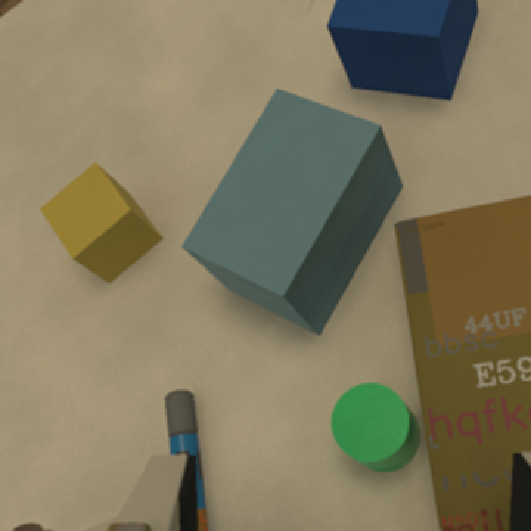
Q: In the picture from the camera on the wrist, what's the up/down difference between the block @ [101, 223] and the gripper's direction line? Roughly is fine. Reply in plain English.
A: The up/down move of the end effector in its own frame that lines it up with the block @ [101, 223] is 0.04 meters up.
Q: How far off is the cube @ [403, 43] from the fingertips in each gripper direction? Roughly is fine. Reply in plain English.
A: The TCP reaches the cube @ [403, 43] after a tool-frame translation of 0.02 meters right, 0.09 meters up and 0.08 meters forward.
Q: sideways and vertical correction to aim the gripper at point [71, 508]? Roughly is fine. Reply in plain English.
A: The alignment correction needed for point [71, 508] in the gripper frame is 0.07 meters left and 0.04 meters down.
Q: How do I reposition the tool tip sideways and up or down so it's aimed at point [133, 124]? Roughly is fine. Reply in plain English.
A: The planar move that aligns the end effector with point [133, 124] is 0.06 meters left and 0.07 meters up.
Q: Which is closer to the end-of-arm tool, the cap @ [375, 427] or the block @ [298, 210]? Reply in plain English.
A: Comparing the cap @ [375, 427] with the block @ [298, 210], the fingertips are nearer to the cap.
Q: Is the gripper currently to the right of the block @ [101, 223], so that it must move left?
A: yes
